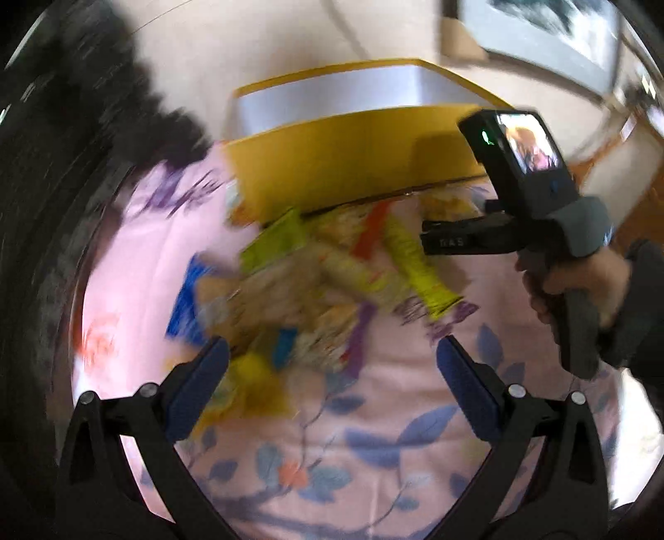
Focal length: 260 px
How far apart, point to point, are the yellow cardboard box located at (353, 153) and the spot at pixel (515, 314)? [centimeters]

about 23cm

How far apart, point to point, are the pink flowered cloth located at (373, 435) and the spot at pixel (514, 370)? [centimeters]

about 14cm

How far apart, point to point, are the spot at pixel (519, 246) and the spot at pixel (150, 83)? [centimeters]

about 63cm

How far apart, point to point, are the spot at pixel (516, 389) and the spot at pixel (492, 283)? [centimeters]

about 19cm

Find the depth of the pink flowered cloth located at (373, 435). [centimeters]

about 17cm

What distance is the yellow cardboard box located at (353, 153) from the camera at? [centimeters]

about 23cm

